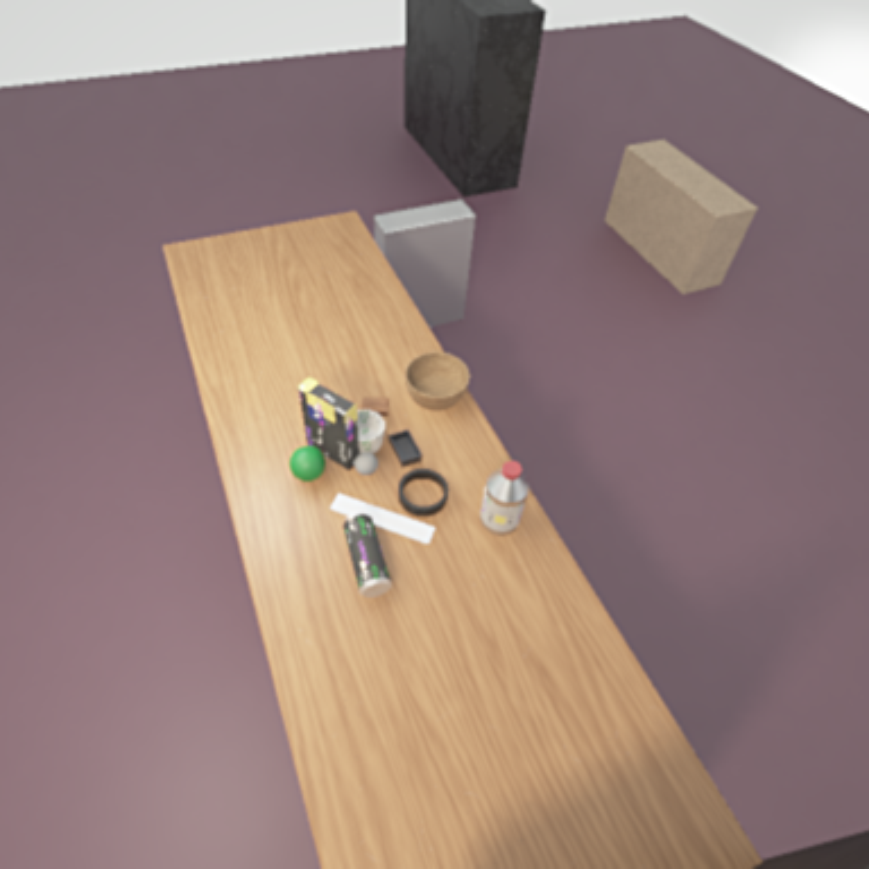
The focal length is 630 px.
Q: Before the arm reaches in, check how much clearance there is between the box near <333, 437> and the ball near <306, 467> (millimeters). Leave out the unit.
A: 17
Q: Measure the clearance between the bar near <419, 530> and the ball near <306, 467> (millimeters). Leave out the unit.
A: 47
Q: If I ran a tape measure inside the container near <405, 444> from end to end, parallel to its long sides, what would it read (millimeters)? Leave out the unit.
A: 64
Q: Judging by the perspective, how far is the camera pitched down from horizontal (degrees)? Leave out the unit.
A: 50
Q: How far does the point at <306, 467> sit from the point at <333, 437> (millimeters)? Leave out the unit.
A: 72
